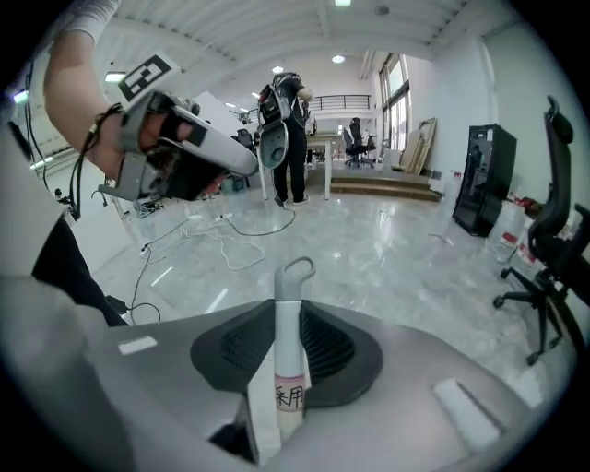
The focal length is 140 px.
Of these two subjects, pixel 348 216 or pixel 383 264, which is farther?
pixel 348 216

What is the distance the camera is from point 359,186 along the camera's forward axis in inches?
80.51

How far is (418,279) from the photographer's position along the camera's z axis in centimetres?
58.4

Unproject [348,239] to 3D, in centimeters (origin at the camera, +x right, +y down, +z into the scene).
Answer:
(42.2, 4.7, 98.6)

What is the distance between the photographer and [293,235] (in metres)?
1.102

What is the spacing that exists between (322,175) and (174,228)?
103.24 inches

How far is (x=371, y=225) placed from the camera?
3.725ft

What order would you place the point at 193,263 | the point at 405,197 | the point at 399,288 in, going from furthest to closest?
1. the point at 405,197
2. the point at 193,263
3. the point at 399,288

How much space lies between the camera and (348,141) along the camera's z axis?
142.09 inches

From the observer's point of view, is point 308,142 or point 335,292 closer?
point 335,292

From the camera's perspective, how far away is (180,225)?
154.1cm

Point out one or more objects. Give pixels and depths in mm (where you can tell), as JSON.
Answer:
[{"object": "printed label", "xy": [289, 397]}, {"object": "person", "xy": [296, 151], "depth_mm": 1394}]

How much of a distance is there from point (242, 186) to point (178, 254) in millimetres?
2552

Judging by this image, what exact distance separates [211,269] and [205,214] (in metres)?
1.312

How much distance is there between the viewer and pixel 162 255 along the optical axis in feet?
3.213

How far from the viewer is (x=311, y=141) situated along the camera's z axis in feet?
4.955

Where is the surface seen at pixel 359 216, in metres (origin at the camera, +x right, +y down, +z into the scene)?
(0.674, -0.167, 1.313)

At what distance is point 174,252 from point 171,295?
553 mm
